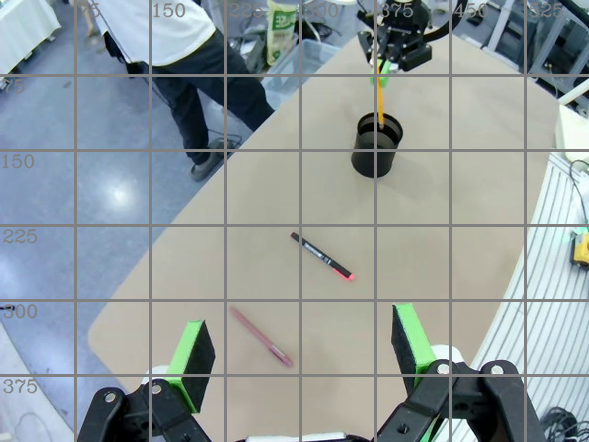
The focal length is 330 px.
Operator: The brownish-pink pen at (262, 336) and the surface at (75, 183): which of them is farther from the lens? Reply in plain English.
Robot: That would be the surface at (75, 183).
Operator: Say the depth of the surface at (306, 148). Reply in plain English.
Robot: Somewhere near 0.67 m.
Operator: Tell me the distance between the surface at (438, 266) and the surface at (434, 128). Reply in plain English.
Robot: Around 0.32 m, point to point.
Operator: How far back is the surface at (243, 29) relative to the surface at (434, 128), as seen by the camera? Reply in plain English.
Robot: By about 1.54 m.
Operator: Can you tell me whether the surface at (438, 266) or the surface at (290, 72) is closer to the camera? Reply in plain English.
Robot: Going with the surface at (438, 266).
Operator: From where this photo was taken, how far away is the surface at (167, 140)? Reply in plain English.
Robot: Close to 1.88 m.
